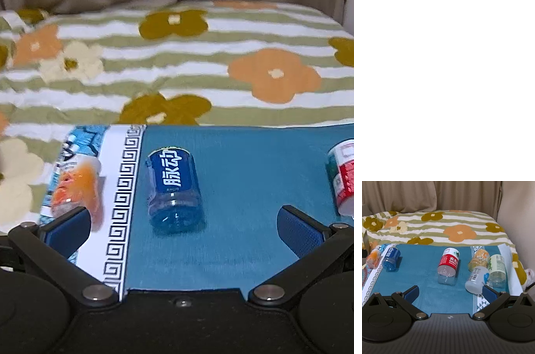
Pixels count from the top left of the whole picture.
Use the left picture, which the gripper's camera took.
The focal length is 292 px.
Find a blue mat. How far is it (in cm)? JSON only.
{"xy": [248, 176], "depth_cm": 39.1}
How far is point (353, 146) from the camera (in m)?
0.341
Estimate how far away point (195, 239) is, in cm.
33.4
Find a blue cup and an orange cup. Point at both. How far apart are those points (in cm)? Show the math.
Blue cup: pixel (174, 190), depth ≈ 31.0 cm
Orange cup: pixel (78, 186), depth ≈ 32.3 cm
Difference across the image ≈ 11.3 cm
Depth difference = 32.3 - 31.0 = 1.3 cm
Total distance = √(difference across the image² + depth difference²) = √(11.3² + 1.3²) = 11.4 cm
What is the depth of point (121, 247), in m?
0.326
